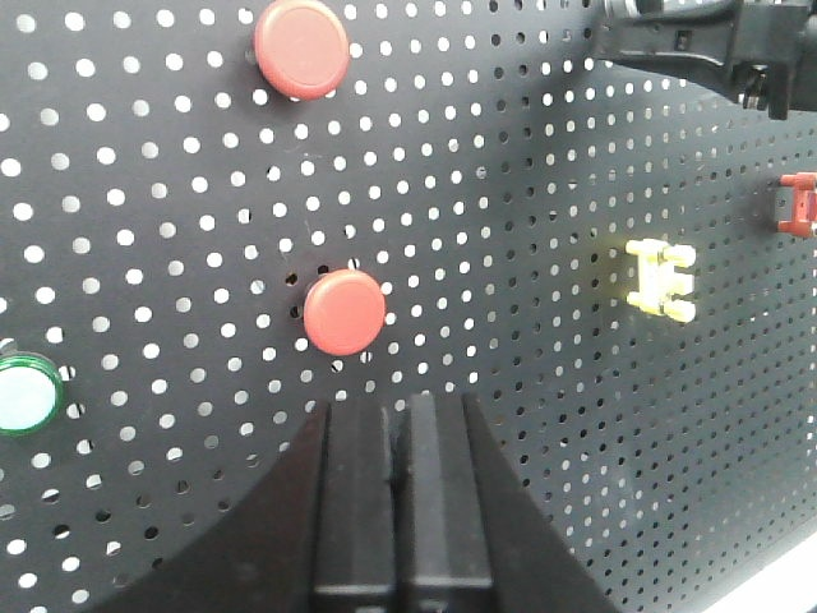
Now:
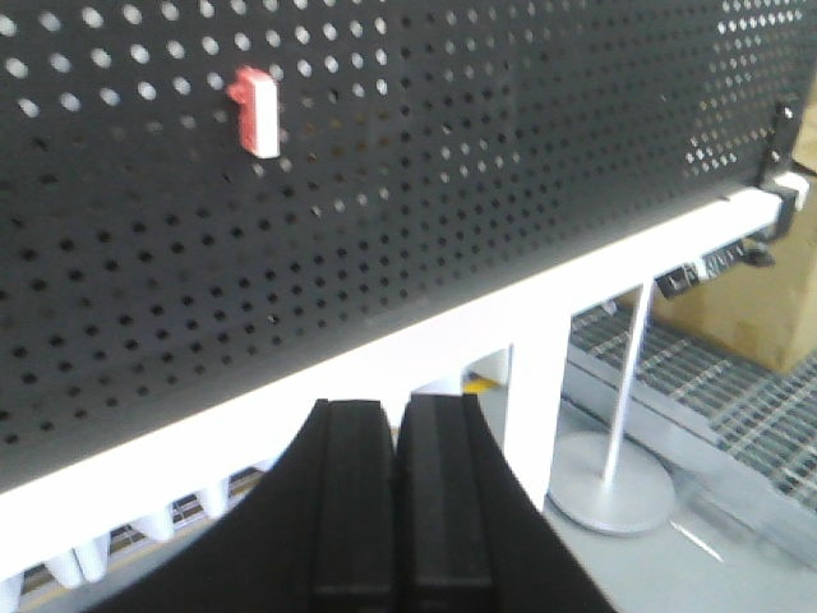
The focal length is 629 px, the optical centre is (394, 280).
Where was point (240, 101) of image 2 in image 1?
hidden
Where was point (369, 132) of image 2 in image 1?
hidden
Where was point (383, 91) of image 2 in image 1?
hidden
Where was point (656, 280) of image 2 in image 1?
out of view
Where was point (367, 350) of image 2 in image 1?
out of view
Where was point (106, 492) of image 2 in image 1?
out of view
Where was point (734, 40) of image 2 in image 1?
out of view
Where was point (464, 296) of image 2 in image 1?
out of view
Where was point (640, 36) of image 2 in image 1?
[747, 393]
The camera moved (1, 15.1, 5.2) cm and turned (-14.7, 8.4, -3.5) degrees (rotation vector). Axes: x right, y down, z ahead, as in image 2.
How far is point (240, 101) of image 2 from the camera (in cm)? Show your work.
Same point in image 1: hidden, so can't triangulate
Depth ≈ 30.4 cm
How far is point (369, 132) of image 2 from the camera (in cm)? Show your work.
Same point in image 1: hidden, so can't triangulate
Depth ≈ 36.2 cm
